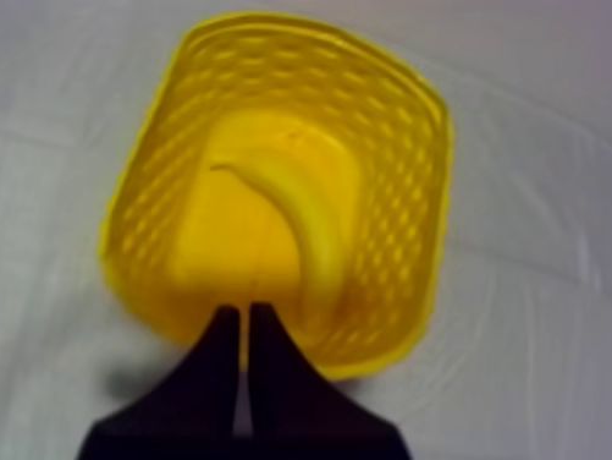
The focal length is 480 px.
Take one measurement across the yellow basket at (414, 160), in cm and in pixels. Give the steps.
Actual span ≈ 18.2 cm
Edge pixels: (130, 154), (446, 229)
Apparent span = √((446 − 130)² + (229 − 154)²) = 325 px
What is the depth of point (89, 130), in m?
0.355
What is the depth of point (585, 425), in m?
0.334
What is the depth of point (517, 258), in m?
0.373
